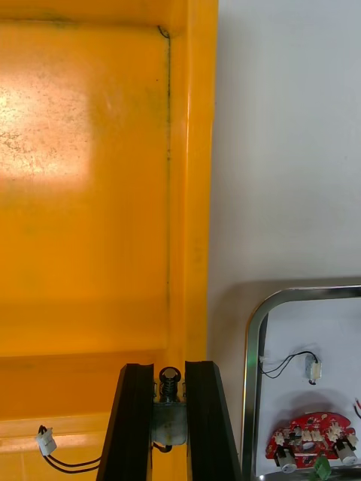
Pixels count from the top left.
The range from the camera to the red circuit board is 293 millimeters.
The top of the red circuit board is 16 millimeters above the table.
